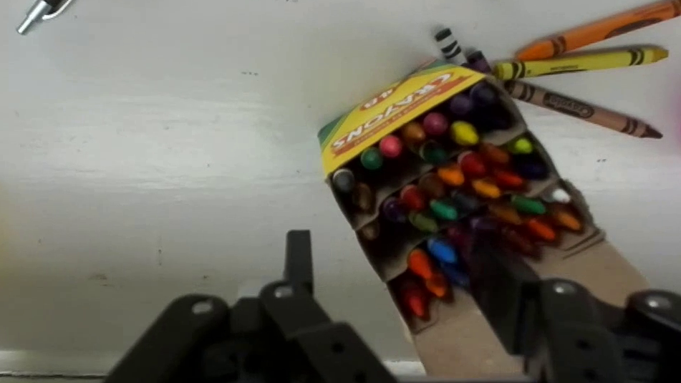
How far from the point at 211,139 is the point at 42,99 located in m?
0.093

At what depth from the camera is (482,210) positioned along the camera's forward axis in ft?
0.639

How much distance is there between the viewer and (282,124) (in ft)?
0.939

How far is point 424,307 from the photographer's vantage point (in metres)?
0.191

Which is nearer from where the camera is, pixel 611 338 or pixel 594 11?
pixel 611 338

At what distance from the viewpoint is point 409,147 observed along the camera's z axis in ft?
0.670

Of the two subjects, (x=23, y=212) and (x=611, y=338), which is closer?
(x=611, y=338)

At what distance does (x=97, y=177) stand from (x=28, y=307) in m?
0.101

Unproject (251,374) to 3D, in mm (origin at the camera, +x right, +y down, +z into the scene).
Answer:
(-20, 41, 117)

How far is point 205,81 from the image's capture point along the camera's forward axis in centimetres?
27.5

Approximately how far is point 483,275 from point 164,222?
200 millimetres

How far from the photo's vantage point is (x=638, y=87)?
0.294 meters

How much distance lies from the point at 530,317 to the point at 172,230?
0.221 m

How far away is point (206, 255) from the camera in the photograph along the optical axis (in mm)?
309

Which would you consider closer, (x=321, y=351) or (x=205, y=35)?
(x=321, y=351)

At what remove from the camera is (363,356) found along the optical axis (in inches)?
3.69

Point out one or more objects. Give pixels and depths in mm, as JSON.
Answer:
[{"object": "box", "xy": [399, 118], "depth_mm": 214}]

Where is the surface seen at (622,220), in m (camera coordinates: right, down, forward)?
(0.163, 0.017, 0.320)
